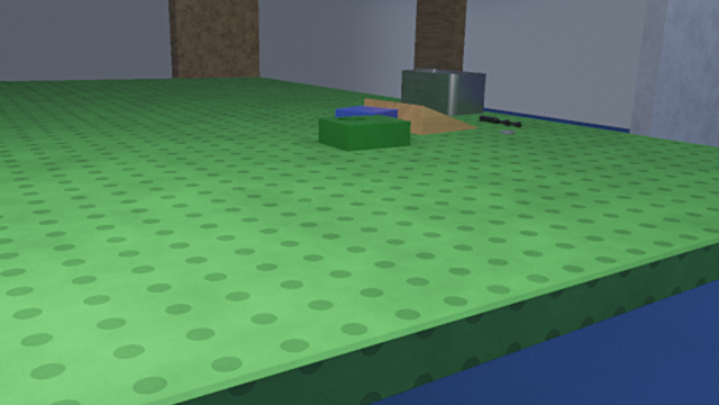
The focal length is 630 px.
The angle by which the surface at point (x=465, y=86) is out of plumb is 0 degrees.
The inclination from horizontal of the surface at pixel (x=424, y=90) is 90 degrees.
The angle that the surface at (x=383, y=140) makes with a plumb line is 0 degrees.
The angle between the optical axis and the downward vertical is 75 degrees.
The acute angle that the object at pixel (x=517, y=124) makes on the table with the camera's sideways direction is 58 degrees.
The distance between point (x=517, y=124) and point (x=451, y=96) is 14.6 centimeters.
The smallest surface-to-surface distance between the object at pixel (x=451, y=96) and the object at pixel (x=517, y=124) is 6.4 centimeters.
